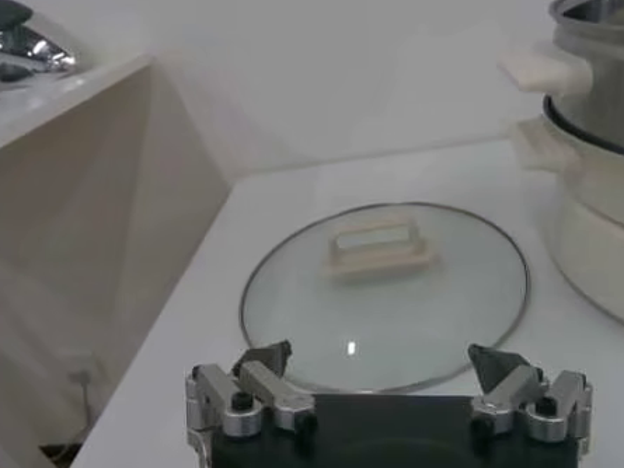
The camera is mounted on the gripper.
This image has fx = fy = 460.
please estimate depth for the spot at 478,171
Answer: Roughly 0.600 meters
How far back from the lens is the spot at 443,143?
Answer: Roughly 0.685 meters
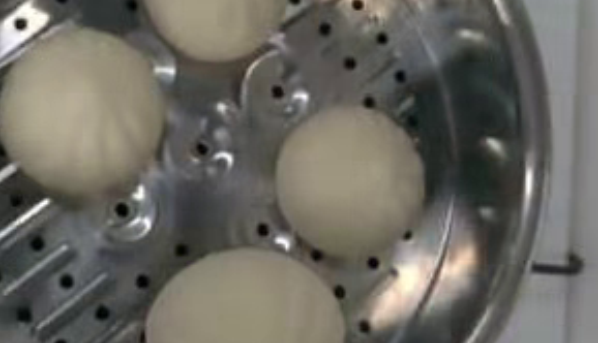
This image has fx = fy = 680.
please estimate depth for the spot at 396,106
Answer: Roughly 0.378 meters
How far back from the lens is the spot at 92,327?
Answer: Roughly 0.313 meters
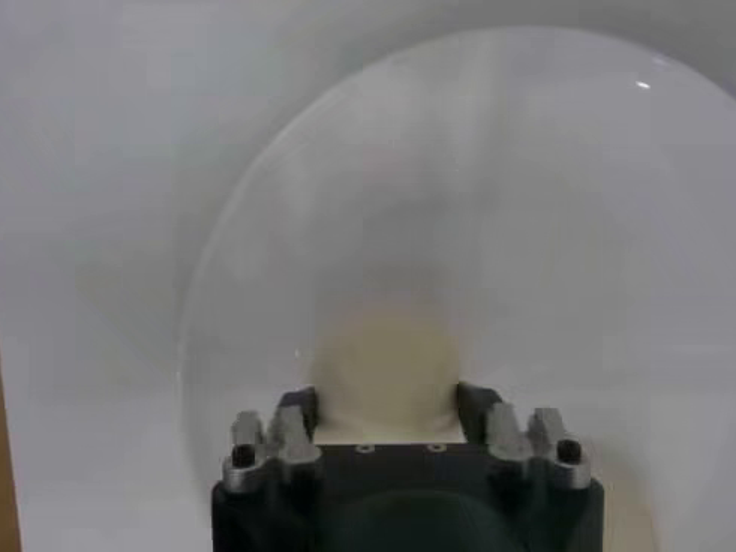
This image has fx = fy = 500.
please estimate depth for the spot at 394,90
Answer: Roughly 0.213 meters
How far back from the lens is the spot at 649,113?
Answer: Roughly 0.224 meters
